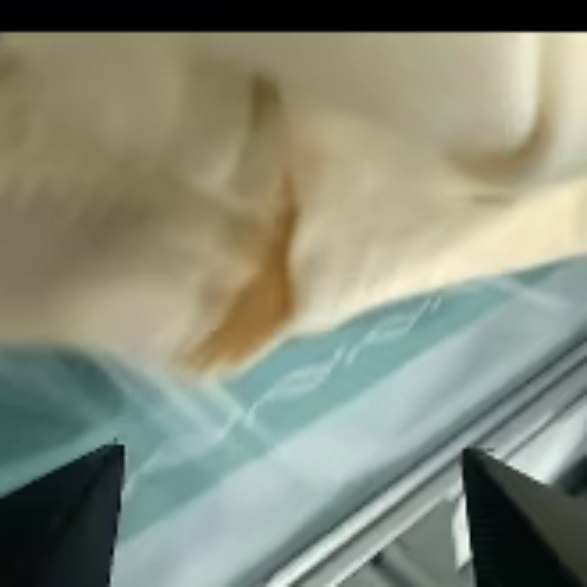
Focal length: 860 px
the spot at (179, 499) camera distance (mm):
202
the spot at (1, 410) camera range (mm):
146
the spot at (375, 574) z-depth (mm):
264
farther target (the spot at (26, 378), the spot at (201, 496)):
spot at (201, 496)
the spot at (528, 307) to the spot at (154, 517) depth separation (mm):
105
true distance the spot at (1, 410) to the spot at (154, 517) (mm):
64
